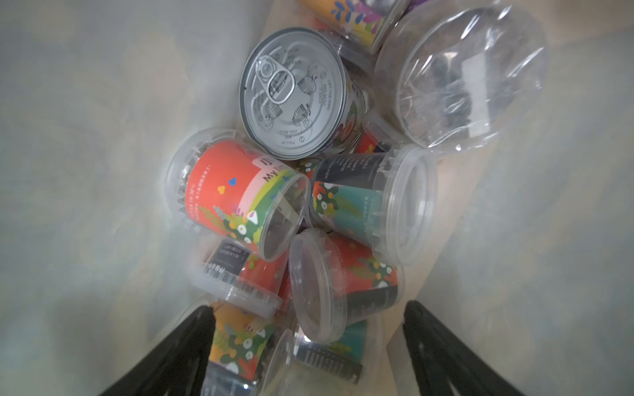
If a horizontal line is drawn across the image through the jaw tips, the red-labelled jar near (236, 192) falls above it.
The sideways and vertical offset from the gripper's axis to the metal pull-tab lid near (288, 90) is 2 cm left and 8 cm up.
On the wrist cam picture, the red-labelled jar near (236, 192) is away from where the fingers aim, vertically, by 3 cm up.
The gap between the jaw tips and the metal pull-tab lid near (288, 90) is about 12 cm.
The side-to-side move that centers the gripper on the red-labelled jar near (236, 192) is 4 cm left.
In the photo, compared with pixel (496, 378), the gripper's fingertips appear higher.
